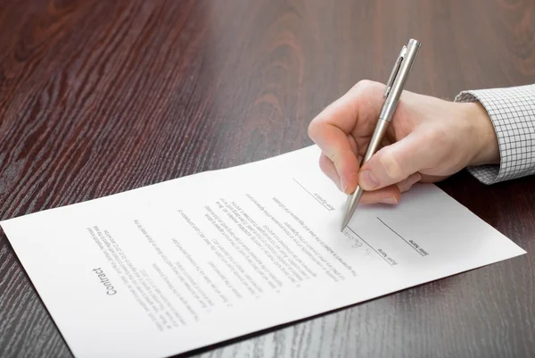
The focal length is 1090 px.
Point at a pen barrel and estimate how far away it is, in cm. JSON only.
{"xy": [399, 80], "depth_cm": 68.6}
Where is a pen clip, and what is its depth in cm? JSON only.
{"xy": [395, 71], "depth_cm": 69.1}
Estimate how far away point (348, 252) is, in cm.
65.2
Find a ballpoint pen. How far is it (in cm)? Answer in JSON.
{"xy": [385, 113], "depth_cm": 69.2}
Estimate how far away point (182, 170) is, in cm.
73.6
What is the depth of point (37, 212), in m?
0.69
